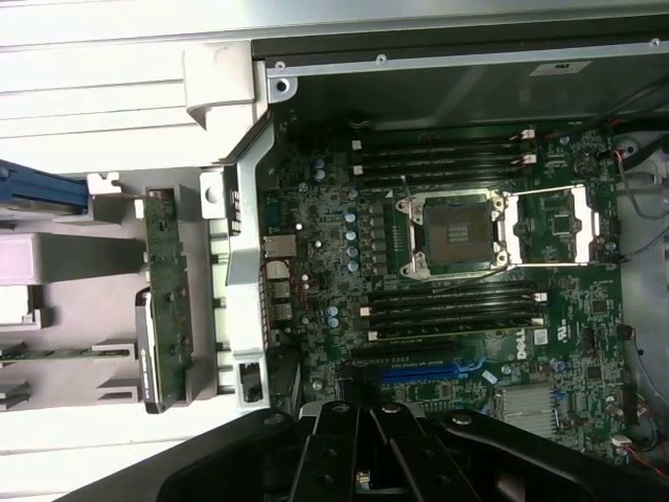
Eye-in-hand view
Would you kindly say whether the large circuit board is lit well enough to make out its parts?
Yes, the board is lit well enough for its main parts to be made out.
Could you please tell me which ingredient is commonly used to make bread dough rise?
Yeast
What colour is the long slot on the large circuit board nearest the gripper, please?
The long slot nearest the gripper is blue.
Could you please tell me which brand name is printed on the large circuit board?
Dell
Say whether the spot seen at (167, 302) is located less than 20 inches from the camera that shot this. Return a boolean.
true
